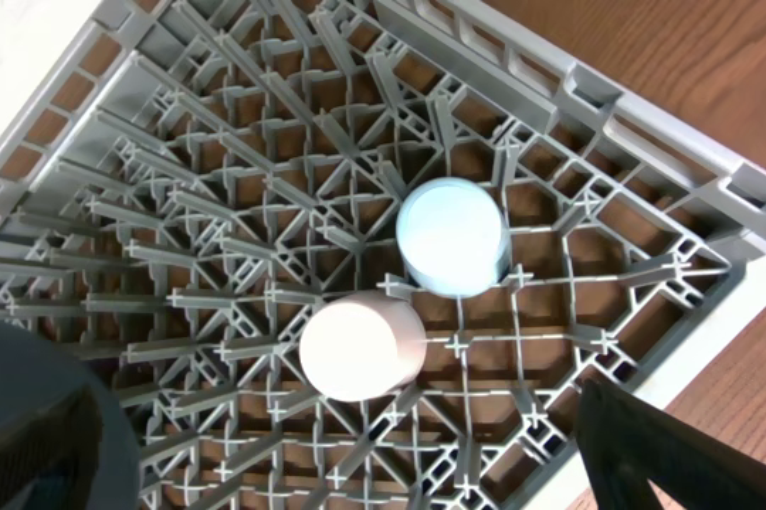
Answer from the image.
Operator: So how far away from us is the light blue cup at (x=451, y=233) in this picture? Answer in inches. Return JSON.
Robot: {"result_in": 9.9}
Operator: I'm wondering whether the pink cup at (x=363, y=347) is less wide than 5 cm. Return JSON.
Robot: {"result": false}
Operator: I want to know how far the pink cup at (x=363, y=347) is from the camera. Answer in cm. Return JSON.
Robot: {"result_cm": 26.3}
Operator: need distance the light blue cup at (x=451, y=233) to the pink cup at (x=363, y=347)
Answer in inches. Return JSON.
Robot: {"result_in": 3.2}
